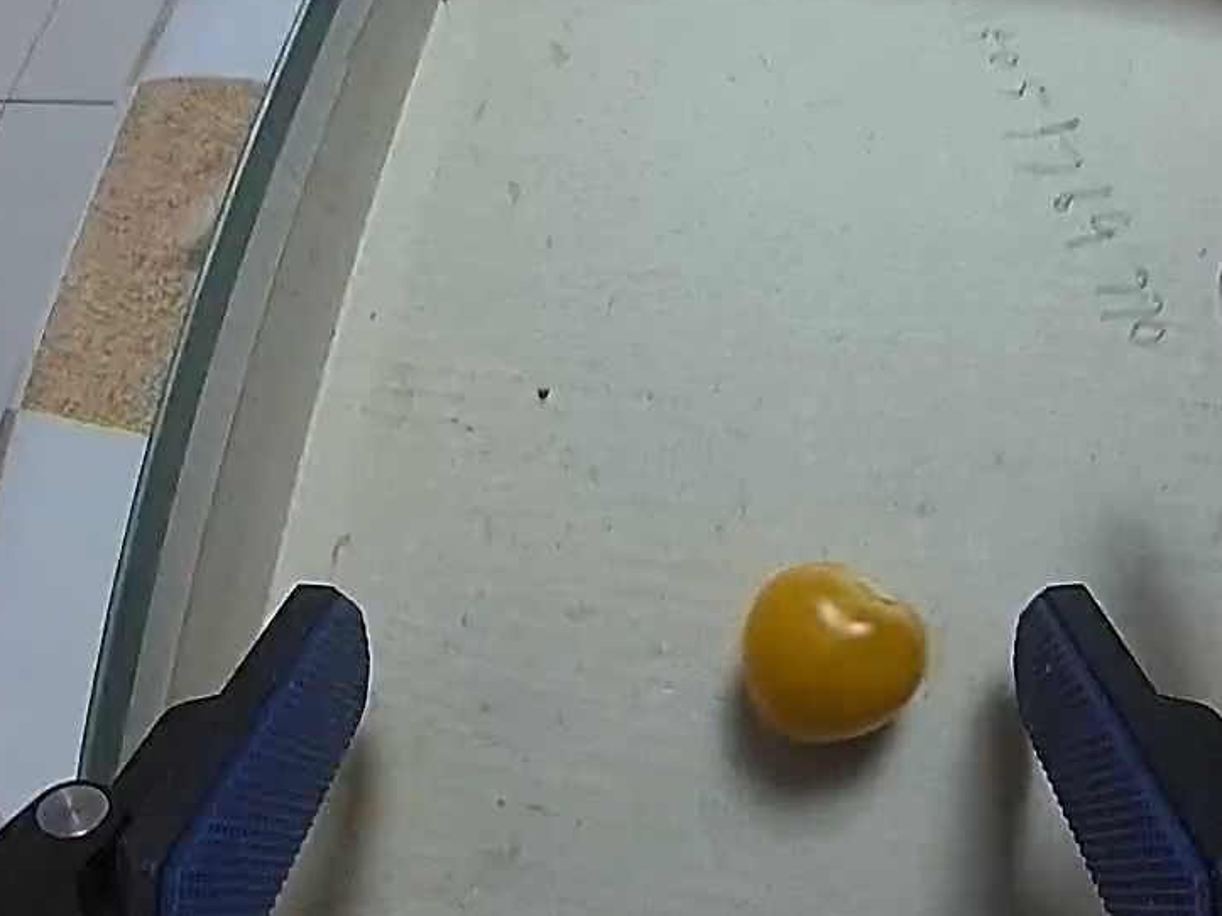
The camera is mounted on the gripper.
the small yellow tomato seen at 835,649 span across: 0.9 inches
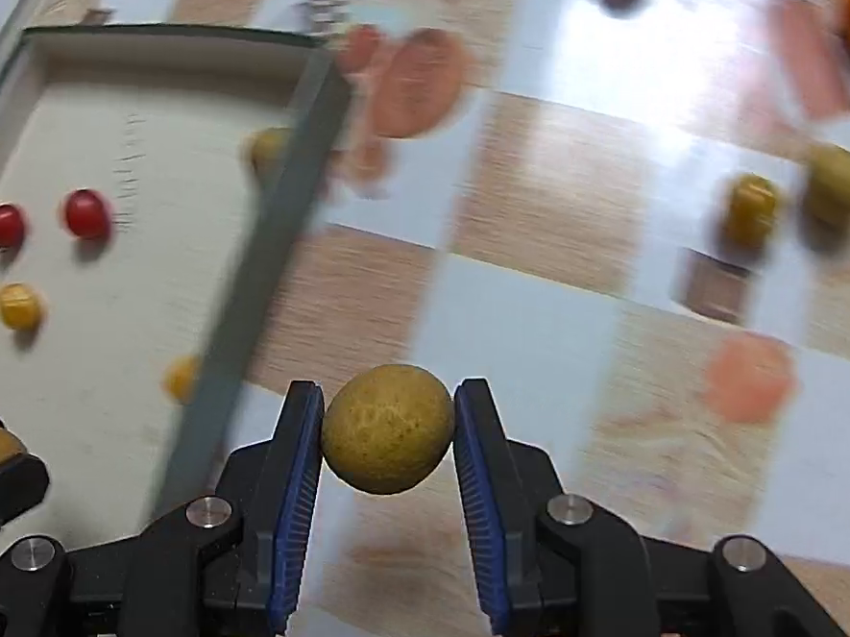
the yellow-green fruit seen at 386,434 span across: 0.9 inches
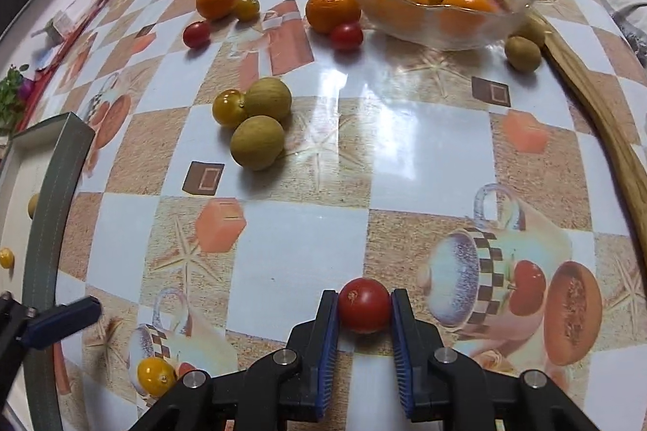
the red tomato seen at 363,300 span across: 0.8 inches
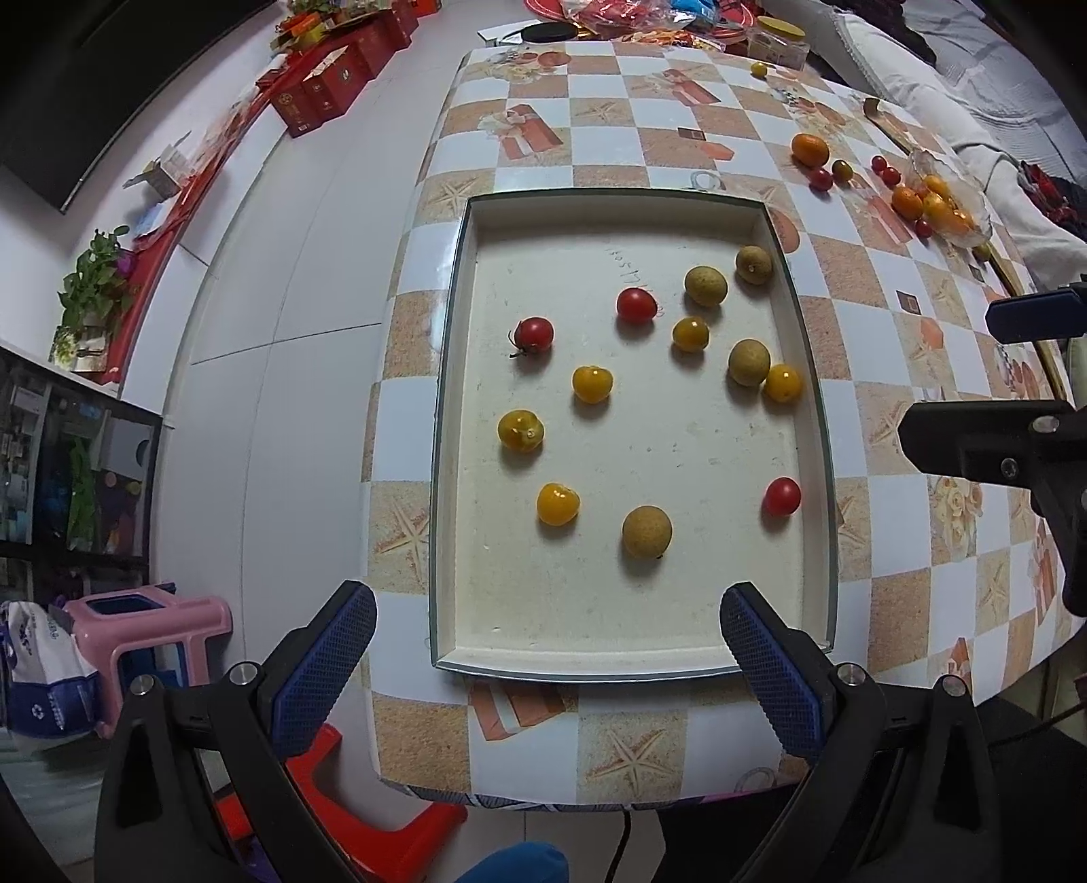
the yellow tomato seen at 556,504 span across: 0.8 inches
